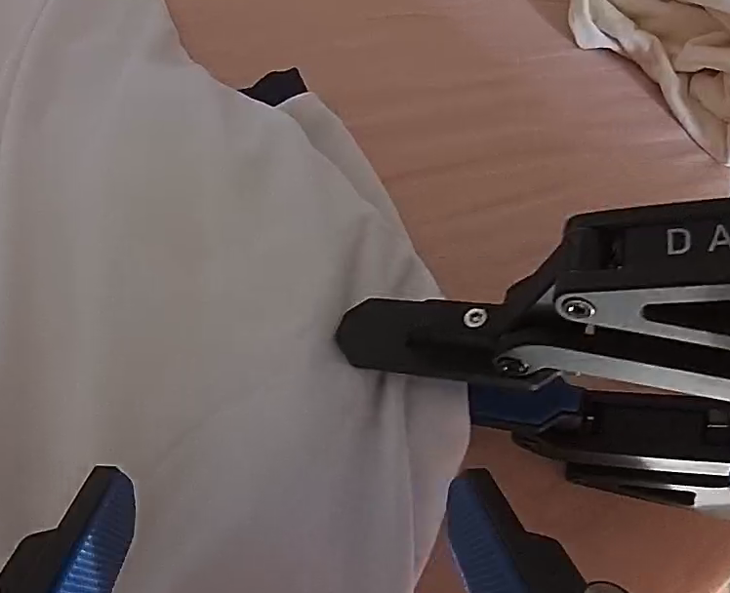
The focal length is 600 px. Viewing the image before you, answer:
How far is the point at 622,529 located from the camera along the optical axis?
0.17m

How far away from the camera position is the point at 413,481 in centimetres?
14.9

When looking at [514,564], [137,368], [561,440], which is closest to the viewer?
[514,564]

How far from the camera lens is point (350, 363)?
0.15 metres

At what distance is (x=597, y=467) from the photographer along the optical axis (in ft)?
0.56

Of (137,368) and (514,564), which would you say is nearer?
(514,564)

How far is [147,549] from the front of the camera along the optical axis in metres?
0.12

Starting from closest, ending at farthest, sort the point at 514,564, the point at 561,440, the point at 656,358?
1. the point at 514,564
2. the point at 656,358
3. the point at 561,440

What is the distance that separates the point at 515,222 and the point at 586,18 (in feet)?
0.50

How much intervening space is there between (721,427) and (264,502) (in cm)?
12.7

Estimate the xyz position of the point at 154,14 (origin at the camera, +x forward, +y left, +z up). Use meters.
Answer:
(0.246, 0.094, 0.134)

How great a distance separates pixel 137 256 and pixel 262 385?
0.166ft

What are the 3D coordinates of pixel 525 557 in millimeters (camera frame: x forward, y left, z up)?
(88, -27, -41)

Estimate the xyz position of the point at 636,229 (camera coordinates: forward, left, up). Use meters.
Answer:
(0.102, -0.050, 0.012)

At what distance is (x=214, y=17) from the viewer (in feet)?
0.87

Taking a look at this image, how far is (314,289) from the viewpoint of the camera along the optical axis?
0.527 ft

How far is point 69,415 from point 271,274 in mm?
66

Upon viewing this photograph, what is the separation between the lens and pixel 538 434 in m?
0.17

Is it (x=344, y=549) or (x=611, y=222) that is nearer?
(x=611, y=222)

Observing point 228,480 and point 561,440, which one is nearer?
point 228,480

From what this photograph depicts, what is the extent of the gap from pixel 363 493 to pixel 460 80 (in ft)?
0.65

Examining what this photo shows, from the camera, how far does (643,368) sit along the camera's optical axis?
12.0cm

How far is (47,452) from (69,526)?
53 mm
